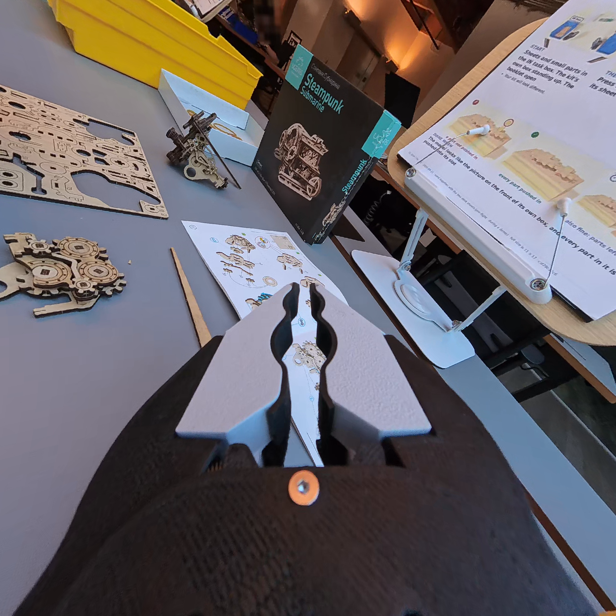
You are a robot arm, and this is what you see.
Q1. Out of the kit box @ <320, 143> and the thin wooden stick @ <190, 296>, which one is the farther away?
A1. the kit box

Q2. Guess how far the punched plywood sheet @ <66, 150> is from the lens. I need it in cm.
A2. approximately 23.0 cm

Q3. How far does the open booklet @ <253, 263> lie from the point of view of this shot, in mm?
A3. approximately 265 mm

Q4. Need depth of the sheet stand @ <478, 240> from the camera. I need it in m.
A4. approximately 0.270 m

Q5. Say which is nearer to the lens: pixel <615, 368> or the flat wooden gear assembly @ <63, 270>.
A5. the flat wooden gear assembly @ <63, 270>

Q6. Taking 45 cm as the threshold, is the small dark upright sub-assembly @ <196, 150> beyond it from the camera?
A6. no

